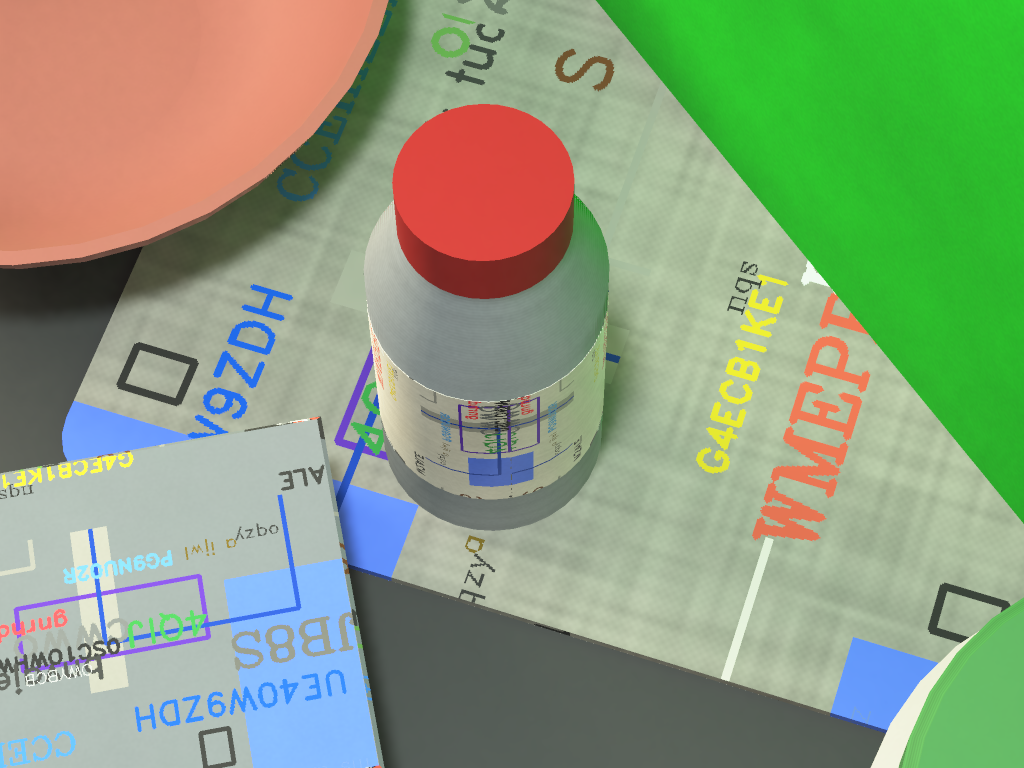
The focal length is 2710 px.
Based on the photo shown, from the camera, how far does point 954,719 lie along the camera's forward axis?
36.6 cm

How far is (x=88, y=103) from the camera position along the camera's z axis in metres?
0.561

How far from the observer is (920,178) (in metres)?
0.480

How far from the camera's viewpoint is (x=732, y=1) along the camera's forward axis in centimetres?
51.2

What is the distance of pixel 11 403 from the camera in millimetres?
537

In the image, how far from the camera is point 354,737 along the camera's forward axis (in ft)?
1.539

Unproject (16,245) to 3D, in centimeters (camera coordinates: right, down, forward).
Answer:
(-9.7, -2.7, 52.9)

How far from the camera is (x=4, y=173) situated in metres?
0.553

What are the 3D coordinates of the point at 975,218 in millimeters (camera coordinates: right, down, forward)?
(80, -29, 469)

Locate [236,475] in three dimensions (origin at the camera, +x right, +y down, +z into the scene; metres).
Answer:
(-0.050, 0.017, 0.491)

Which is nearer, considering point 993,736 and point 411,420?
point 993,736

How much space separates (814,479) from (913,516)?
0.067ft

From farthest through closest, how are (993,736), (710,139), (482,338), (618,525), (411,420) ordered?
(710,139) > (618,525) > (411,420) > (482,338) > (993,736)

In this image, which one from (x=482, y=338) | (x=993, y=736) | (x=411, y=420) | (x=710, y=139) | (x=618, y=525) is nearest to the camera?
(x=993, y=736)

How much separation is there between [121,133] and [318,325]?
0.060m

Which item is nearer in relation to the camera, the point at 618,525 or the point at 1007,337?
the point at 1007,337

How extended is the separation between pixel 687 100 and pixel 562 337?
11.3 centimetres

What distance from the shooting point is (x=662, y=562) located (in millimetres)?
518

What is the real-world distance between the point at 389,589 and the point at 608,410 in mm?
56

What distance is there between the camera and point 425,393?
0.474 meters

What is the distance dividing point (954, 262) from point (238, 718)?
0.495ft
